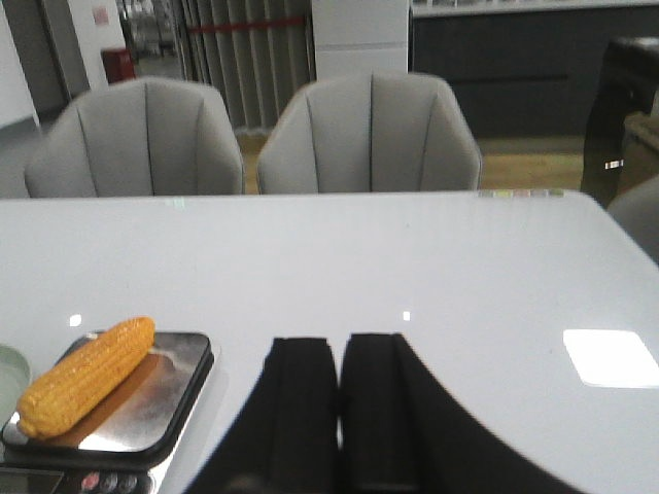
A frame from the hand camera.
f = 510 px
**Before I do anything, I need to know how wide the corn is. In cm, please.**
4.5

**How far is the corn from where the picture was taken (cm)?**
39.6

